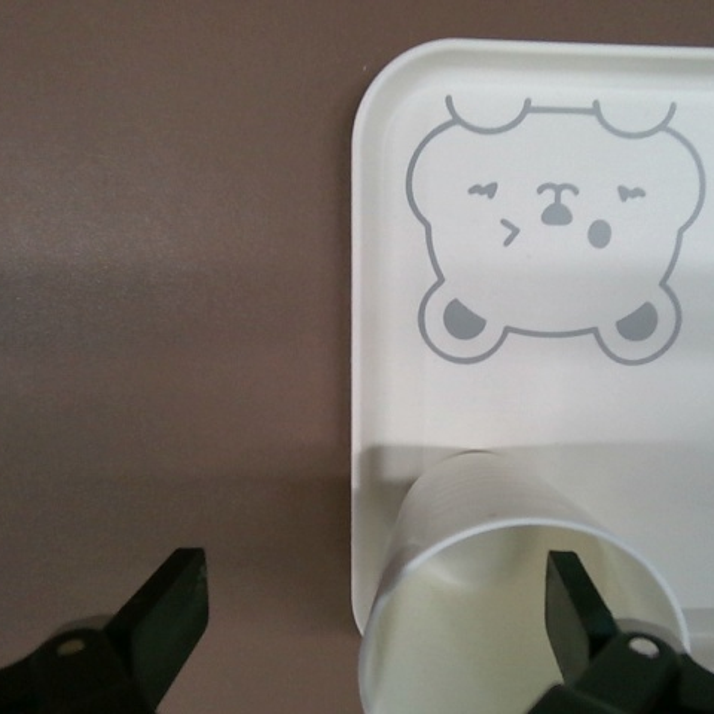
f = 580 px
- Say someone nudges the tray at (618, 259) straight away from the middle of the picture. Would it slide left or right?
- right
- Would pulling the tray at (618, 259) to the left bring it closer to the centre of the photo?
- yes
